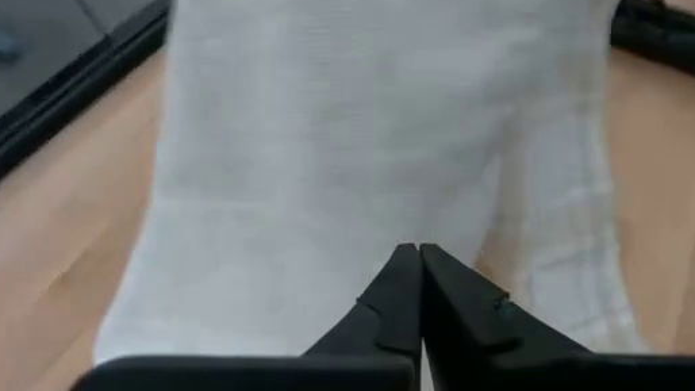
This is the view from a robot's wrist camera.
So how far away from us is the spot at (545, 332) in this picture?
The z-distance from the camera to the spot at (545, 332) is 6.2 cm.

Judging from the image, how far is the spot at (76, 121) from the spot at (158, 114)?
Going straight from the spot at (76, 121) to the spot at (158, 114) covers 7.7 cm.

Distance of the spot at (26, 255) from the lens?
Seen from the camera, the spot at (26, 255) lies at a depth of 36.1 cm.

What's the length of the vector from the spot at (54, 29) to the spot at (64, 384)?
The spot at (54, 29) and the spot at (64, 384) are 197.7 cm apart.

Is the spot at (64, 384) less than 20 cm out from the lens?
no

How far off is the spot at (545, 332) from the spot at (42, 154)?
The 3D distance between the spot at (42, 154) and the spot at (545, 332) comes to 46.4 cm.

